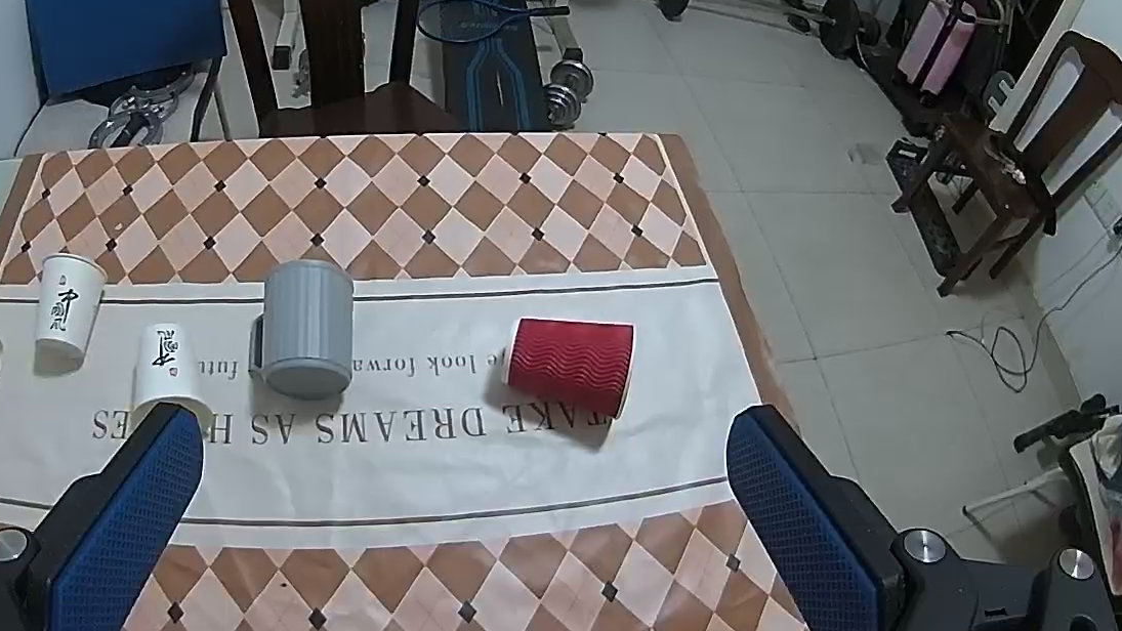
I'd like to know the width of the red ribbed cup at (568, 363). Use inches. Maybe 2.8 in.
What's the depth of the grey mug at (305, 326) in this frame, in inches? 20.2 in or so.
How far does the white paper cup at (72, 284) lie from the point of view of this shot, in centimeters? Roughly 52.9 cm.
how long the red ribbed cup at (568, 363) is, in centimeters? Looks like 10.5 cm.
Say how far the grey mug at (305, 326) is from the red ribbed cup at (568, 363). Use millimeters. Close to 224 mm.
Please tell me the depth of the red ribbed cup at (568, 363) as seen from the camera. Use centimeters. 52.8 cm from the camera.
